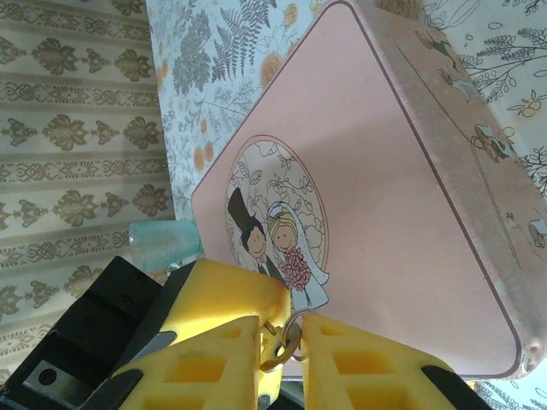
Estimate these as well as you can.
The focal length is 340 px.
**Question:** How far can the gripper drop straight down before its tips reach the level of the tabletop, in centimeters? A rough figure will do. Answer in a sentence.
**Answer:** I'd estimate 16 cm.

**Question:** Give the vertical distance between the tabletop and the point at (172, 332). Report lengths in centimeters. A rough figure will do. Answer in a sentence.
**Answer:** It's 18 cm up.

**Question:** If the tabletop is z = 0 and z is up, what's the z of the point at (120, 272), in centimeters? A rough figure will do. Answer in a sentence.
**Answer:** It's 18 cm up.

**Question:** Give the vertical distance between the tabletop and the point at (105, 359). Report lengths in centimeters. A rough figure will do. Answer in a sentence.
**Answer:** It's 19 cm up.

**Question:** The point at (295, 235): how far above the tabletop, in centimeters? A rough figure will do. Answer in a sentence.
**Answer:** Its height is 8 cm.

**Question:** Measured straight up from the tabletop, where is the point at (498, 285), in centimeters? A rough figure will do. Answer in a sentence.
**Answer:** Its height is 8 cm.

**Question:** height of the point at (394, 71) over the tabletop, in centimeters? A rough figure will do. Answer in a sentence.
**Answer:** It's 8 cm up.

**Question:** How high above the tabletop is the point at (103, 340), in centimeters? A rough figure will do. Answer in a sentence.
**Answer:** It's 19 cm up.

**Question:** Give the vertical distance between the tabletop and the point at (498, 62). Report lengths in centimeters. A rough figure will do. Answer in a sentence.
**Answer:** Its height is 0 cm.

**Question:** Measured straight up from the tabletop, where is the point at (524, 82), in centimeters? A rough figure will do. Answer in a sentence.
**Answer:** Its height is 0 cm.

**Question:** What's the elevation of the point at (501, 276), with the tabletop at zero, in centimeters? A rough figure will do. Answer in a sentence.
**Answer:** Its height is 8 cm.

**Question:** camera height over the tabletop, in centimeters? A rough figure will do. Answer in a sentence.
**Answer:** It's 21 cm up.

